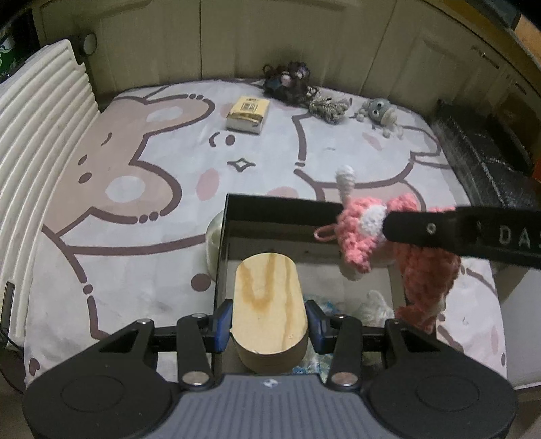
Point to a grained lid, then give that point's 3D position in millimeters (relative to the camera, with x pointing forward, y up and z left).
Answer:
(268,300), at (132, -29, 1)

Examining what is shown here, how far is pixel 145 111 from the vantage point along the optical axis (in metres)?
0.37

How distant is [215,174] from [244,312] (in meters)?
0.24

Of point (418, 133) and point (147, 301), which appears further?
point (418, 133)

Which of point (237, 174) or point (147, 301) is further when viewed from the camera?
point (237, 174)

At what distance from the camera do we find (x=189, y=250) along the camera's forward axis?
0.27 metres

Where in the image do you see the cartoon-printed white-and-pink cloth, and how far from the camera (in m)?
[135,188], 0.297 m

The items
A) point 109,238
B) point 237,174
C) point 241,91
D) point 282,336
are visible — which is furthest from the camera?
point 241,91

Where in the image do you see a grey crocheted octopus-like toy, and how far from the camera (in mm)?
[380, 112], 412 mm

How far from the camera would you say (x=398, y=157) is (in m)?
0.40

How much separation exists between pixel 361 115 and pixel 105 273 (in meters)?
0.50

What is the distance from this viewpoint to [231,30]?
13.35 inches

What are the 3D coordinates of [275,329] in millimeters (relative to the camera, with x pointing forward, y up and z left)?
(117, -41, -2)

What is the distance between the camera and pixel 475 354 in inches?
9.78

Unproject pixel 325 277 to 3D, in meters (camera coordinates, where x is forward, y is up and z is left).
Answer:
(0.271, -0.035, -0.059)

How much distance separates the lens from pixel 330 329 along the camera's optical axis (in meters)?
0.10

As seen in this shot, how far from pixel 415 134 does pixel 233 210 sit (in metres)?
0.45

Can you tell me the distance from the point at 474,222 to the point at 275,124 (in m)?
0.37

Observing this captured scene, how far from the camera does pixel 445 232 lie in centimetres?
8.0

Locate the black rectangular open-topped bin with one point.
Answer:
[277,204]

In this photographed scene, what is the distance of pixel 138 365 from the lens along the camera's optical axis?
6.0cm

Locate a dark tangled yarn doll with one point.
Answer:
(287, 80)

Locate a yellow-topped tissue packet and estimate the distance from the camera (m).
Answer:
[248,112], 0.347 m
